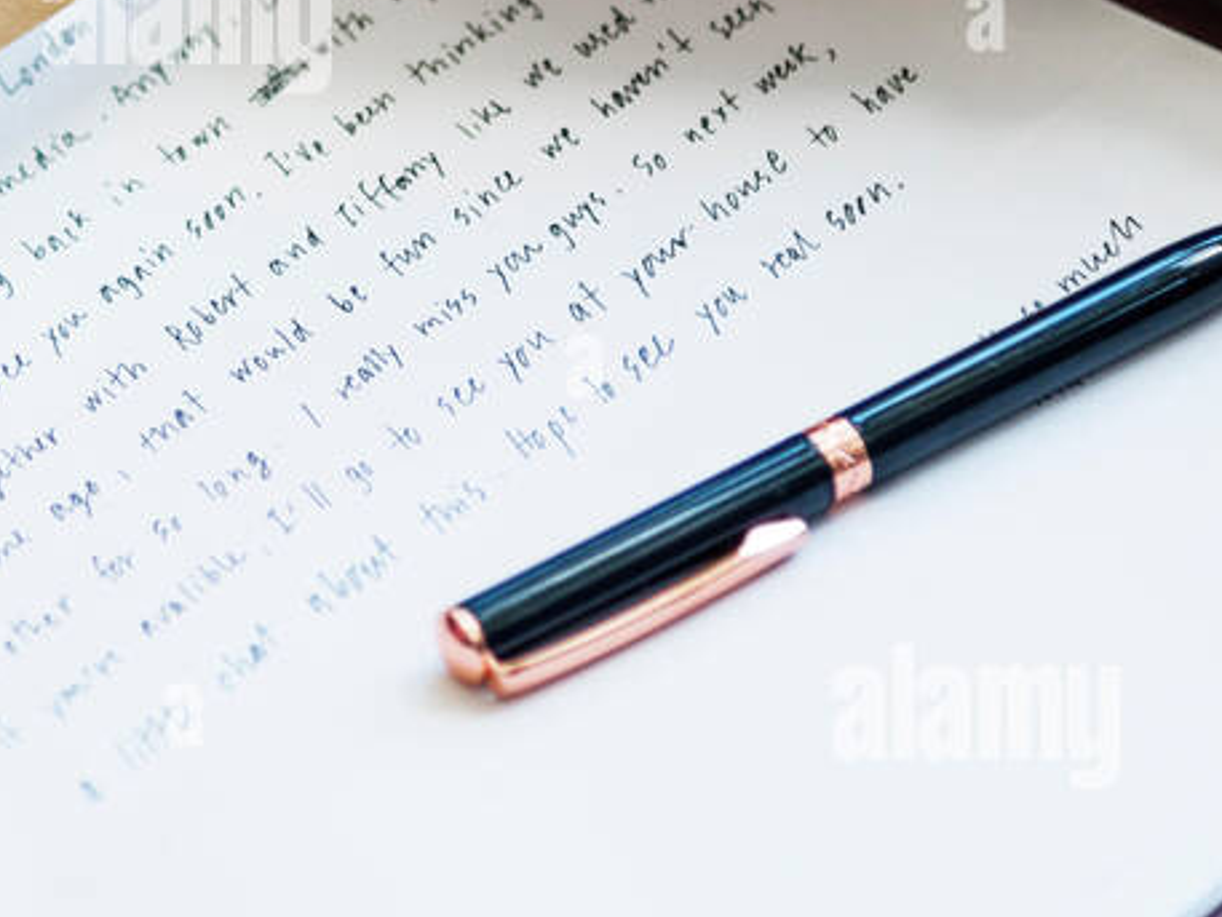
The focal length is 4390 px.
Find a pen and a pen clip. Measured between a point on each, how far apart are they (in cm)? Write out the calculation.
Pen: at (851, 455), depth ~ 57.6 cm
Pen clip: at (616, 618), depth ~ 56.4 cm
Gap across the image ~ 3.8 cm
Depth gap = 57.6 - 56.4 = 1.2 cm
Distance = sqrt(gap across the image**2 + depth gap**2) = sqrt(3.8**2 + 1.2**2) = 4.0 cm
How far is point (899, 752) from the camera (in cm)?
55.2
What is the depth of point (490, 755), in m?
0.554
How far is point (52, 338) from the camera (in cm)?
60.7
